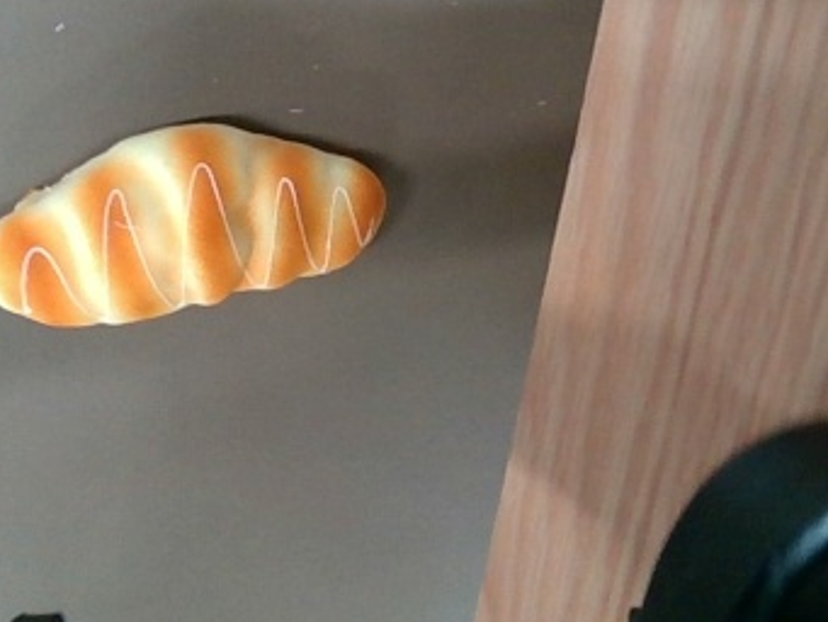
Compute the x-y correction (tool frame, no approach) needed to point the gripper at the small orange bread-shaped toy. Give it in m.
The gripper is lined up with the small orange bread-shaped toy once it moves 0.056 m to the left and 0.049 m up.

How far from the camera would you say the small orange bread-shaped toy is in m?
The z-distance from the camera to the small orange bread-shaped toy is 0.300 m.

